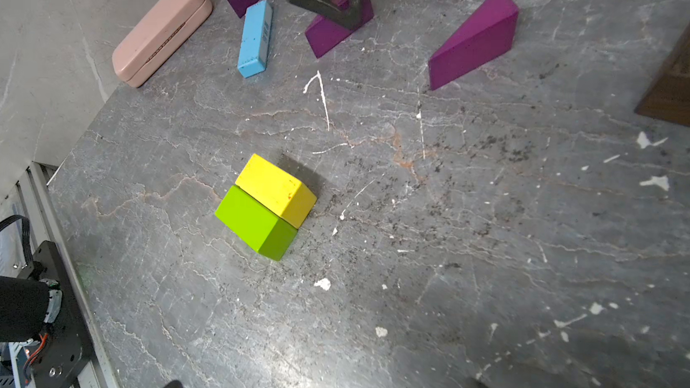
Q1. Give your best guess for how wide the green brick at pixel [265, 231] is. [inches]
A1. Roughly 1.1 in

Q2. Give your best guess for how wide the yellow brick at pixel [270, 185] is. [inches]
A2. Roughly 1.1 in

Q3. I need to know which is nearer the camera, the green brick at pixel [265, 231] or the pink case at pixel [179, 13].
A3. The green brick

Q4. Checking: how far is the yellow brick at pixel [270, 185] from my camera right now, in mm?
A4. Roughly 216 mm

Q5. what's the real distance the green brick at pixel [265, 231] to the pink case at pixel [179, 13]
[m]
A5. Roughly 0.351 m

